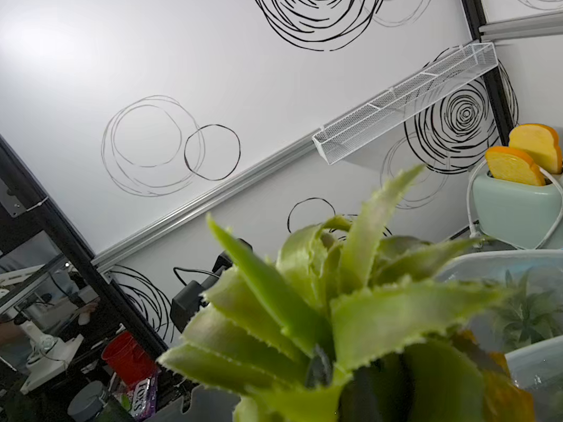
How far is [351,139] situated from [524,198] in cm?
36.9

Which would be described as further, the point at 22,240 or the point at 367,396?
the point at 22,240

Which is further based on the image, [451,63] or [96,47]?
[451,63]

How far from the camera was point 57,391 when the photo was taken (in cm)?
146.3

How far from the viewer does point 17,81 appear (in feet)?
2.37

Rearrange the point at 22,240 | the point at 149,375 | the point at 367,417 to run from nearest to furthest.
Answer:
the point at 367,417, the point at 22,240, the point at 149,375

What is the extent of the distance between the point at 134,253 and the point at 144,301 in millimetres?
115

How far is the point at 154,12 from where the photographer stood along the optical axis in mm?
702

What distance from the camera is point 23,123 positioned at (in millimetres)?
749

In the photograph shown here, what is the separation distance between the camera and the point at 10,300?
91.7 cm

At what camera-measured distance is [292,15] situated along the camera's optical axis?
0.73 metres

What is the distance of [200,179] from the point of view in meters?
0.82

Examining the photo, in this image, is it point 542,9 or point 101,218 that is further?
point 101,218

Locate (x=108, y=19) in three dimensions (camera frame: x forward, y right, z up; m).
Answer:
(0.700, -0.325, 0.344)

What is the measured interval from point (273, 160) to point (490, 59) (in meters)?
0.54

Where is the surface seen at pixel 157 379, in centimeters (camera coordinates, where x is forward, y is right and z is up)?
(106.4, -31.7, -41.2)

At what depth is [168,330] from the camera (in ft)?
3.08

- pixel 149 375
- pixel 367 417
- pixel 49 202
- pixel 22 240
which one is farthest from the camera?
pixel 149 375

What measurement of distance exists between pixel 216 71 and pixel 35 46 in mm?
319

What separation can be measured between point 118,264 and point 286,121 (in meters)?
0.47

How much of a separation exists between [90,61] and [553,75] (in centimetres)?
94.0

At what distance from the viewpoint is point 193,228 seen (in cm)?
85.9

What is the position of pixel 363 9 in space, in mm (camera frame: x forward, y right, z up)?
(737, 185, 424)
